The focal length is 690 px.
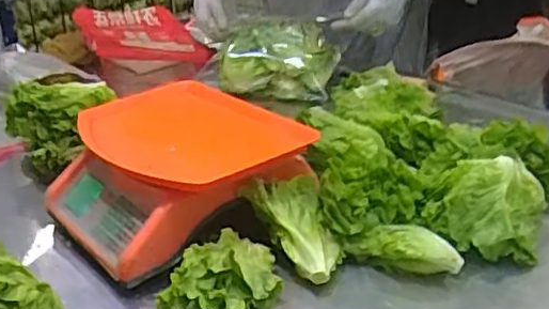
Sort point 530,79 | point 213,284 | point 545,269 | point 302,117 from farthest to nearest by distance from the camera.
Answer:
1. point 530,79
2. point 302,117
3. point 545,269
4. point 213,284

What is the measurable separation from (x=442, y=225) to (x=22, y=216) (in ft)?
1.912

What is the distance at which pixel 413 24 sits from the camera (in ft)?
4.958

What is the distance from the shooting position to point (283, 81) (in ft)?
4.327

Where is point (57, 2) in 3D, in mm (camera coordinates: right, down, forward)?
(-755, -530, 2338)

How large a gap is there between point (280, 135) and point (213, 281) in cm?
26.6

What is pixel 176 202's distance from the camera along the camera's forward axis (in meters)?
0.793

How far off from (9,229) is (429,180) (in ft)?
1.910

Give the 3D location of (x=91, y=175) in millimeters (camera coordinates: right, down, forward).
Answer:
(-243, 28, 894)

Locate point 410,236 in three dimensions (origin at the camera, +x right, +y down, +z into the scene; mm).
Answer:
(152, 93, 804)

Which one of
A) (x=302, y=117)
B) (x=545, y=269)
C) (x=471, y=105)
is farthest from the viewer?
(x=471, y=105)

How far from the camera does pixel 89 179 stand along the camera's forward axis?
900 millimetres

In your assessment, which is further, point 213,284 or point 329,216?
point 329,216

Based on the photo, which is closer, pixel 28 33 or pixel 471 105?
pixel 471 105

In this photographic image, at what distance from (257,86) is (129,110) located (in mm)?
415

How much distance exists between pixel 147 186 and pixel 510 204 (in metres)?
0.420

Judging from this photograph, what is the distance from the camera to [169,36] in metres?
1.711

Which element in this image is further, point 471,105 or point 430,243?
point 471,105

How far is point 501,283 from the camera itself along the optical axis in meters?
0.795

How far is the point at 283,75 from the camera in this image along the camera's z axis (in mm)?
1312

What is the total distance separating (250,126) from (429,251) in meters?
0.293

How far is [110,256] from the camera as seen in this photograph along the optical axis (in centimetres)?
79.1

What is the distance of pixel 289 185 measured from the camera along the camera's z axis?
0.861 meters
